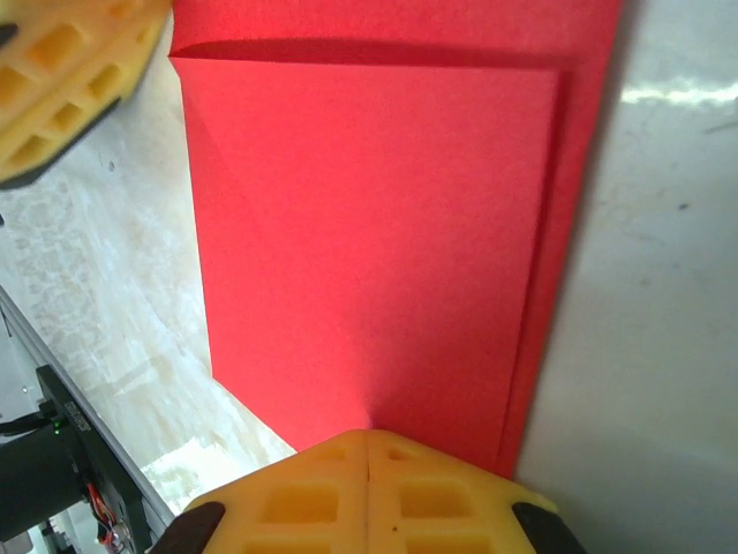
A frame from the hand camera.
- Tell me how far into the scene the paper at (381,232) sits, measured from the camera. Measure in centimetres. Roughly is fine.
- 7 cm
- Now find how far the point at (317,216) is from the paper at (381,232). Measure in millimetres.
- 15 mm
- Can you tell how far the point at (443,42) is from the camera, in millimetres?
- 56 mm
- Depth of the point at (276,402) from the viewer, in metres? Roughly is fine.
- 0.12 m
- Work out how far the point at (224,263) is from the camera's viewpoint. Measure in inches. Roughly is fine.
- 4 in
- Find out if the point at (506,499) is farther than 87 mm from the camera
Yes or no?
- no
